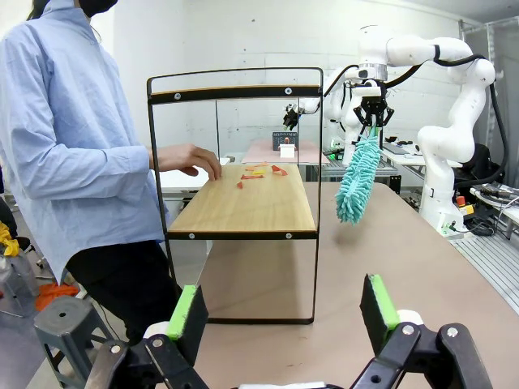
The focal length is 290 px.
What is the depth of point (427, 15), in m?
3.03
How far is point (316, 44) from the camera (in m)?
3.25
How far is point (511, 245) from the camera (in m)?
0.83
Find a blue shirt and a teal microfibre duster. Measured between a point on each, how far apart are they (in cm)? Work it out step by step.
Blue shirt: at (79, 177), depth ≈ 41.9 cm
Teal microfibre duster: at (353, 194), depth ≈ 64.9 cm
Offset in the image plane ≈ 51.1 cm
Depth offset = 64.9 − 41.9 = 23.0 cm
Straight-line distance = √(offset in the image plane² + depth offset²) = √(51.1² + 23.0²) = 56.0 cm
